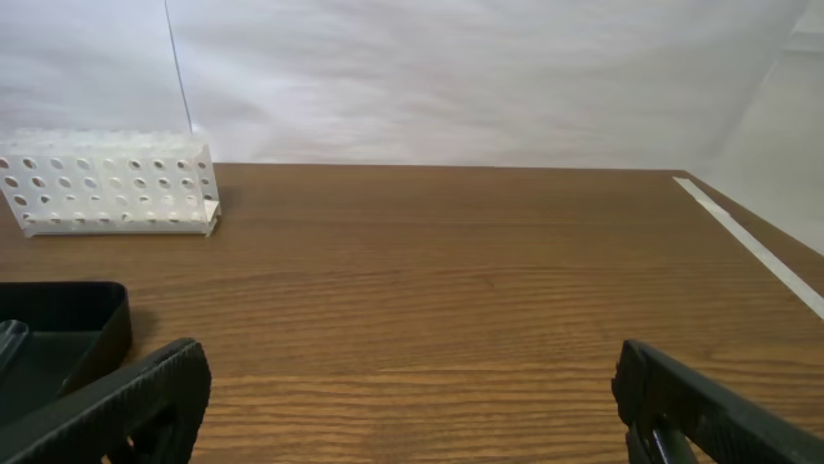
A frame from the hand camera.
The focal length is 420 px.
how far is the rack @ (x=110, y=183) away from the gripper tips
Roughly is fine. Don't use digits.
Seventeen inches.
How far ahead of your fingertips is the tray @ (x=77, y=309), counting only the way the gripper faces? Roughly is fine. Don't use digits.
Six inches.
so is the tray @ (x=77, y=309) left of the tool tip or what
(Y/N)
Y.
